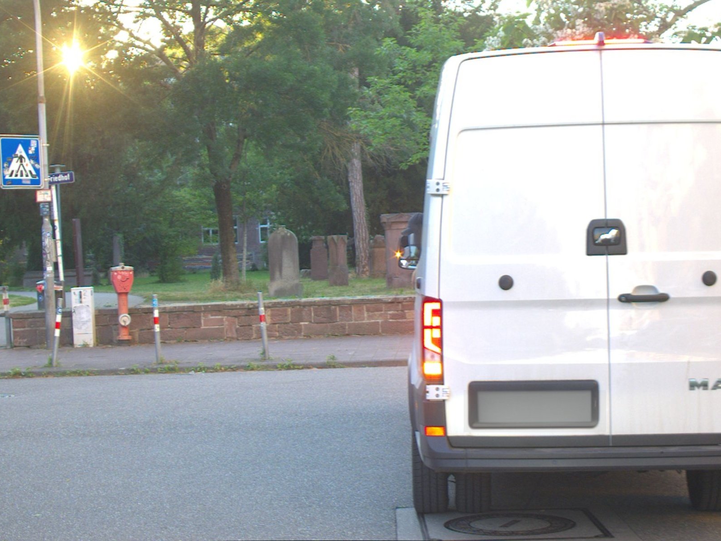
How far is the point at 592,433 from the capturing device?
7.72m

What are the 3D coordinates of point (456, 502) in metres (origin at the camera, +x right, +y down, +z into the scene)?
(0.53, 1.28, 8.59)

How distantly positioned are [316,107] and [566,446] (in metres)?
32.3

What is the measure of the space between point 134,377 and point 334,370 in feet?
8.67

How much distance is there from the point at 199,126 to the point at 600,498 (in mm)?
31673

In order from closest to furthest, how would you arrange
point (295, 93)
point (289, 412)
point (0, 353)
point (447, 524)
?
point (447, 524), point (289, 412), point (0, 353), point (295, 93)

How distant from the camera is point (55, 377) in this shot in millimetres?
21108

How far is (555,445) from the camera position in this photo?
7.73 metres

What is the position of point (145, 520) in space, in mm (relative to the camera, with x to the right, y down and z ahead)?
(-1237, 1431, 8871)

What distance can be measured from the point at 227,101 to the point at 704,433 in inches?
1271

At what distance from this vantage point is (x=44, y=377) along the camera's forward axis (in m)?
21.1

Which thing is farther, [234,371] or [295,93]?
[295,93]

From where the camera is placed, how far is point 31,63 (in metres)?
39.6

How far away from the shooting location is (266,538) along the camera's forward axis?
827cm

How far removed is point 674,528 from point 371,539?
1.68 meters

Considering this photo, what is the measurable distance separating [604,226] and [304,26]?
33.4 m

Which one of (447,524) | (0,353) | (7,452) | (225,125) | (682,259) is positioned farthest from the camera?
(225,125)

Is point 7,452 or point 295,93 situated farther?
point 295,93

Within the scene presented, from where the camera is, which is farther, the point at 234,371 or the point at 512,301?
the point at 234,371

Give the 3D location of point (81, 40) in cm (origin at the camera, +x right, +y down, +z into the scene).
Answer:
(-735, -603, 4058)

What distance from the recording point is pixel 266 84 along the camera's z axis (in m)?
38.9

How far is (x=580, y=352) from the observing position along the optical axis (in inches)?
303

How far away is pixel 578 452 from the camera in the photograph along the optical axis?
7.74 meters
